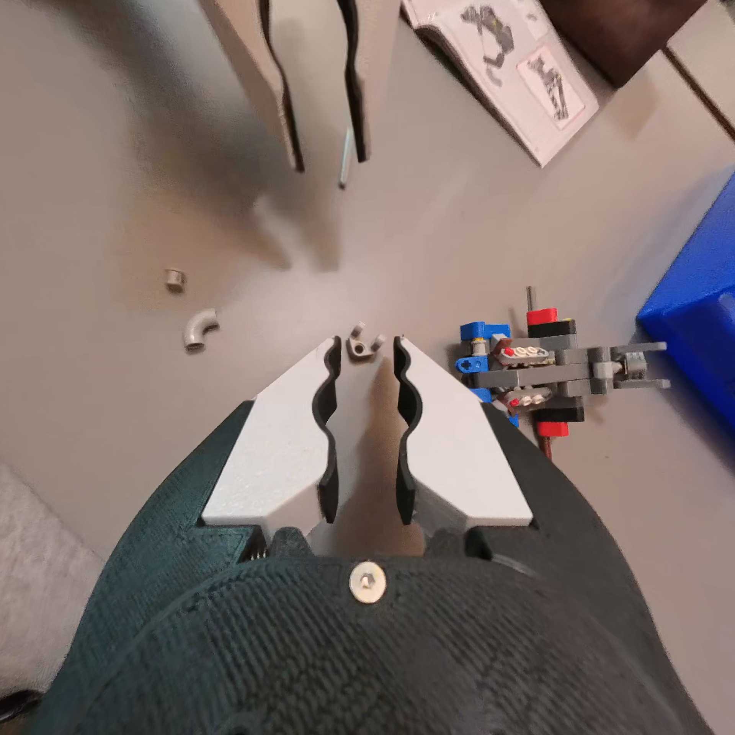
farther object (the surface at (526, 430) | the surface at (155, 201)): surface at (526, 430)
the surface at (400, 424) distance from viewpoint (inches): 6.4
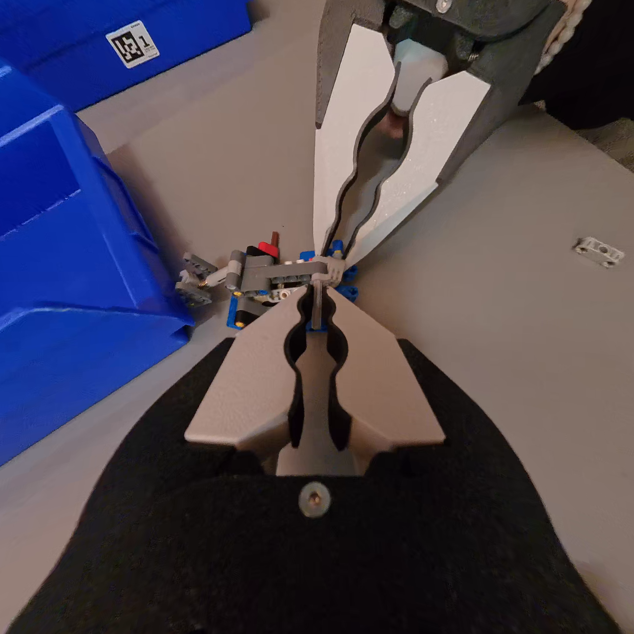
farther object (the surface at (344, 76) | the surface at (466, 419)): surface at (344, 76)
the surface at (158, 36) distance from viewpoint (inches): 11.5
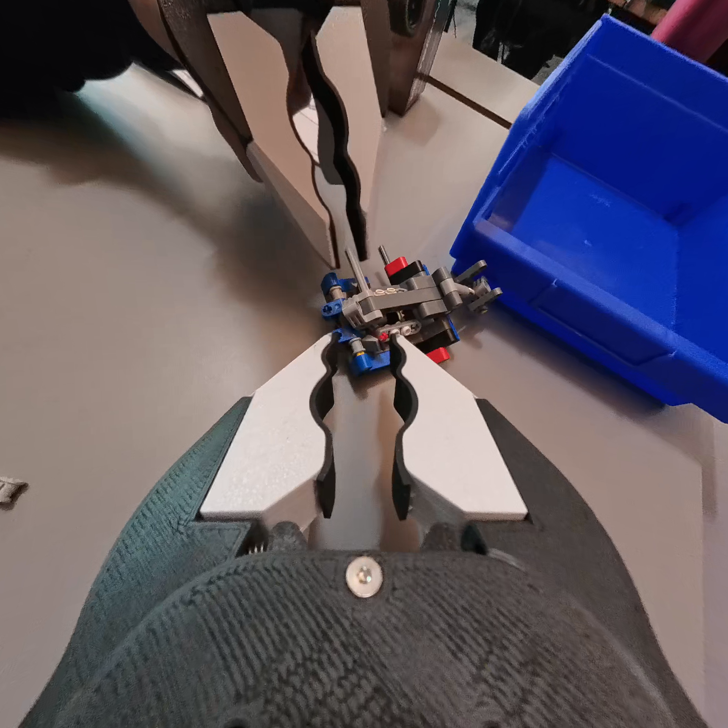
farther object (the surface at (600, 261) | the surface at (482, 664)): surface at (600, 261)
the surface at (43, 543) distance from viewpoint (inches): 4.7
